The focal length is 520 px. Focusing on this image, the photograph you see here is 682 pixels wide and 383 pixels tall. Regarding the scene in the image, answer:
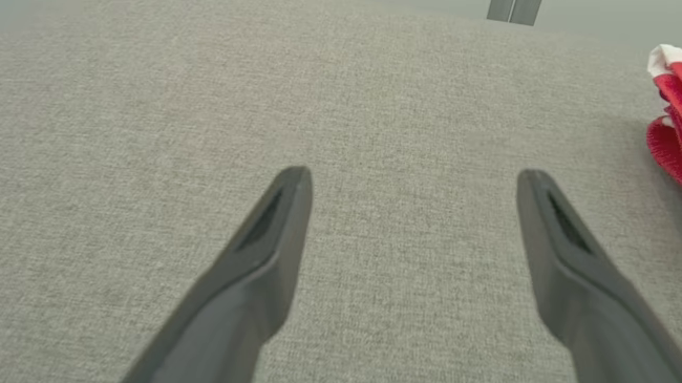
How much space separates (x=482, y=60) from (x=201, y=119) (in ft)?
0.640

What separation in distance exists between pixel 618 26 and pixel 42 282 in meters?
0.761

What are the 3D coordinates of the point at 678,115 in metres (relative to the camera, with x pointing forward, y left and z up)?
(0.233, -0.169, 0.038)

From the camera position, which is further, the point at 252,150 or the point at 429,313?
the point at 252,150

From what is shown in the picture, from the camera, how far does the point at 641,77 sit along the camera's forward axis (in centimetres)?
35.0

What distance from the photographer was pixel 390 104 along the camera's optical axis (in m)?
0.297

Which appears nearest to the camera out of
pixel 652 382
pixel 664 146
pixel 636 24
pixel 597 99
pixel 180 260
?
pixel 652 382

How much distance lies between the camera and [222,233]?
22.5 centimetres

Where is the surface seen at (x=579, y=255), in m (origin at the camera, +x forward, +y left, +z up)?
(0.076, -0.037, -0.010)

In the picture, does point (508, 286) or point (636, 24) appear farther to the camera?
point (636, 24)

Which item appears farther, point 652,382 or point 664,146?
point 664,146

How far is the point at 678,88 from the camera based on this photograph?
239 mm

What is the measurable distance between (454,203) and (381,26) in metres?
0.199

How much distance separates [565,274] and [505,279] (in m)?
0.141

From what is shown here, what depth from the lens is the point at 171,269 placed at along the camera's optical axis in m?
0.212

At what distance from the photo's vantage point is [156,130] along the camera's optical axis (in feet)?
0.898

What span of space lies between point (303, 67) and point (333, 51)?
0.099 feet

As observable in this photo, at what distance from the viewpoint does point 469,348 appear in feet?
0.622

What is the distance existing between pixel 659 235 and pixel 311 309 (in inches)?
6.59

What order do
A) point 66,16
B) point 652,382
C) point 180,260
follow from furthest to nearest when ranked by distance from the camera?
1. point 66,16
2. point 180,260
3. point 652,382

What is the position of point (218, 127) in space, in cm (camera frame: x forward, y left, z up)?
(27.6, 6.4, 3.5)

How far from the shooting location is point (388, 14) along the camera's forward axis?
0.409 metres

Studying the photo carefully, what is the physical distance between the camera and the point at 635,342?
6.2 cm
